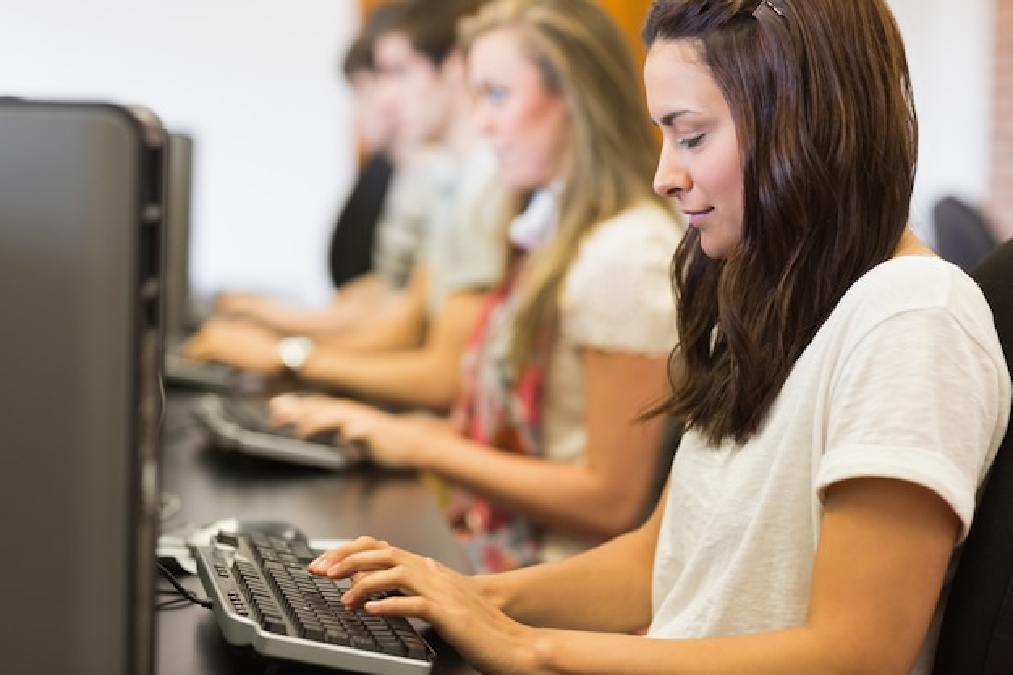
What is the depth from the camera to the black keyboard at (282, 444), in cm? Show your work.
Edges: (194, 415), (361, 450)
Real size across the view ≈ 20.9 cm
Size in pixels = √((361 − 194)² + (450 − 415)²) = 171 px
Focal length ≈ 2590 px
Depth = focal length × real size ÷ size in pixels = 2590 × 20.9 ÷ 171 = 316.6 cm
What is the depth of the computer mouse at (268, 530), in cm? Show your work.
Edges: (239, 524), (307, 537)
Real size across the view ≈ 7.0 cm
Size in pixels = √((307 − 239)² + (537 − 524)²) = 69 px
Depth = focal length × real size ÷ size in pixels = 2590 × 7.0 ÷ 69 = 262.8 cm
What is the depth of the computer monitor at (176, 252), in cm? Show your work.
Edges: (179, 133), (175, 342)
Real size across the view ≈ 33.0 cm
Size in pixels = √((179 − 175)² + (342 − 133)²) = 209 px
Depth = focal length × real size ÷ size in pixels = 2590 × 33.0 ÷ 209 = 408.9 cm
